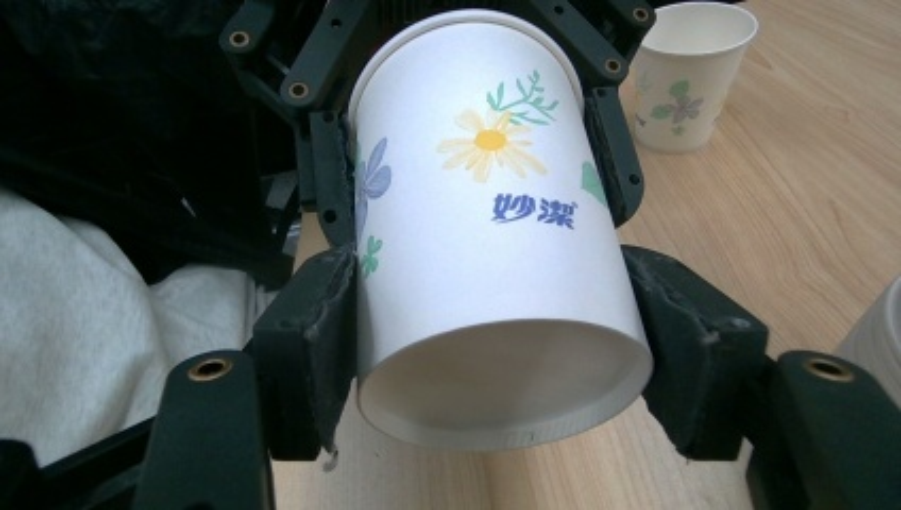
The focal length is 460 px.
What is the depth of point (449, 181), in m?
0.078
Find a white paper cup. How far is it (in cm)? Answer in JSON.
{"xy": [504, 355], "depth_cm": 7.2}
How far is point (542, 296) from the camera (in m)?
0.067
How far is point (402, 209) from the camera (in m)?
0.079
